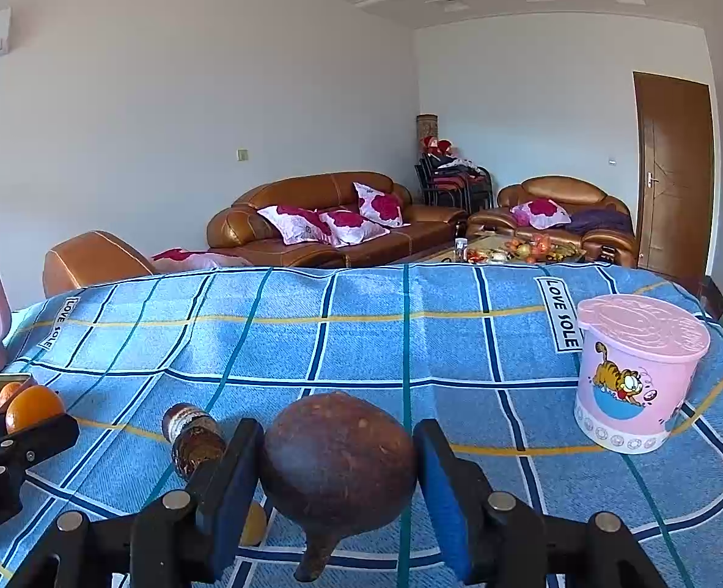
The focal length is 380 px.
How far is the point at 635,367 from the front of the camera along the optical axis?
6.93 inches

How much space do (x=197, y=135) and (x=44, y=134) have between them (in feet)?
3.597

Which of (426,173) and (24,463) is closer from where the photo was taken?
(24,463)

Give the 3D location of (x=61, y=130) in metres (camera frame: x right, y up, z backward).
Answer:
(-1.783, 1.066, -1.580)

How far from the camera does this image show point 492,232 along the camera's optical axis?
2.934m

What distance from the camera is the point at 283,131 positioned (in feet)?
9.397

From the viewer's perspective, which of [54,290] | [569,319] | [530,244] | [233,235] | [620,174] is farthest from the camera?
[620,174]

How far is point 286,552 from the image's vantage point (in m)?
0.151

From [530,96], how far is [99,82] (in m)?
3.908

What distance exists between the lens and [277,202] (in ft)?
8.567

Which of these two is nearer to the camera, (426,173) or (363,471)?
(363,471)

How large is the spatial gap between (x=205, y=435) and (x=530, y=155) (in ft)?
13.709

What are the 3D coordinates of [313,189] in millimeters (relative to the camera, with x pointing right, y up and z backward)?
(-372, 835, -2884)

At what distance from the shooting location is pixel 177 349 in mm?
348

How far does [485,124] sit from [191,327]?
4.231m

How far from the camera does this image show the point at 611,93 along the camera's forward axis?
279.7 centimetres

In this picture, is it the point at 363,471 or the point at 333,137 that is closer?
the point at 363,471

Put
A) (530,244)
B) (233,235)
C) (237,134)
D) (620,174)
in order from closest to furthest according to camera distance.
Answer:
(530,244) → (233,235) → (237,134) → (620,174)

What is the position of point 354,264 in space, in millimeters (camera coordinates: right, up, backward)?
(-44, 183, -2316)

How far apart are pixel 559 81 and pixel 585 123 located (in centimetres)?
52.5

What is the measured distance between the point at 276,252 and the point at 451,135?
9.802 feet

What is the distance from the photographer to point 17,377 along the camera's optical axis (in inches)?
9.49

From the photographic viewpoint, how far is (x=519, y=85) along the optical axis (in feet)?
11.105
